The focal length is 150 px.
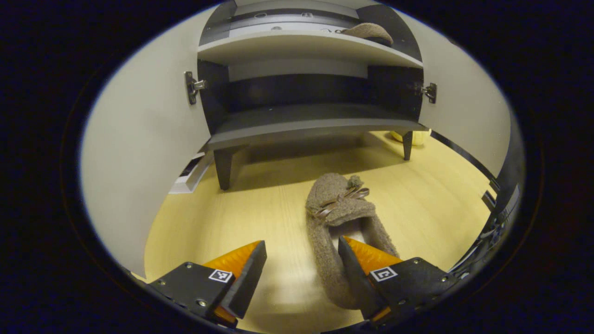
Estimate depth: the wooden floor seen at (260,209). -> Approximately 24.9cm.
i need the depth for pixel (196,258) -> Approximately 16.1cm.
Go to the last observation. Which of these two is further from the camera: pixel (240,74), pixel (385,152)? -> Pixel (385,152).
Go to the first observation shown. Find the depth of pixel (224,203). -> Approximately 26.2cm.
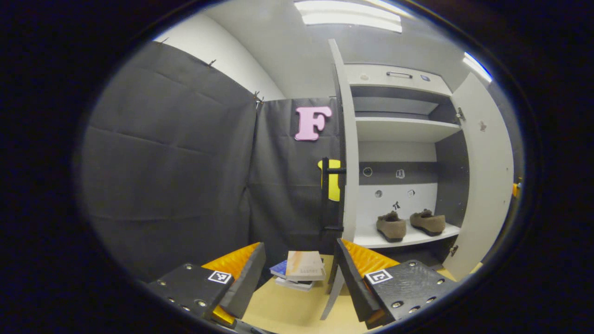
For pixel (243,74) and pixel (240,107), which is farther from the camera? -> Pixel (243,74).
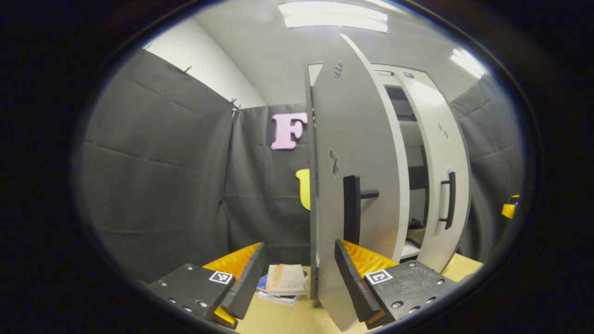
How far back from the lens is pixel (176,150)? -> Approximately 65.1cm.
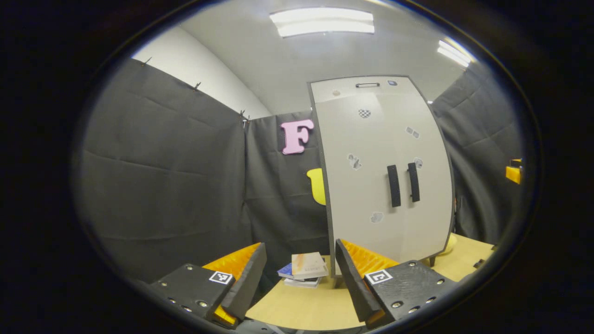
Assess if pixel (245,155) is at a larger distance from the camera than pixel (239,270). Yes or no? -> Yes.
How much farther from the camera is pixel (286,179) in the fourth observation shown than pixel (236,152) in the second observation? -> 21.6cm.
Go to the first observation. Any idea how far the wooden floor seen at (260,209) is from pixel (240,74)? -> Approximately 36.3cm.
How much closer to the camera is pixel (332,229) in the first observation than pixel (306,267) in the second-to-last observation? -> 65.0cm.
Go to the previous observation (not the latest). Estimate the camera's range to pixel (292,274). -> Approximately 60.1cm.
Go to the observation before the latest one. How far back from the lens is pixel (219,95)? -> Approximately 103.7cm.
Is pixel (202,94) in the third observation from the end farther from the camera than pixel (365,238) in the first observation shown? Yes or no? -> Yes.
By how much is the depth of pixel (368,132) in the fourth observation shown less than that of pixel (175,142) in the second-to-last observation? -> 15.1cm.
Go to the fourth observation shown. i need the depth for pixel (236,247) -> Approximately 89.8cm.
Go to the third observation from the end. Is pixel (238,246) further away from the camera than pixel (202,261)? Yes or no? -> Yes.
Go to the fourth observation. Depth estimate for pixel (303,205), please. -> Approximately 116.8cm.
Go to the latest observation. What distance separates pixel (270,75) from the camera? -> Approximately 210.7cm.
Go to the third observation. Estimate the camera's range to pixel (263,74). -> Approximately 207.2cm.
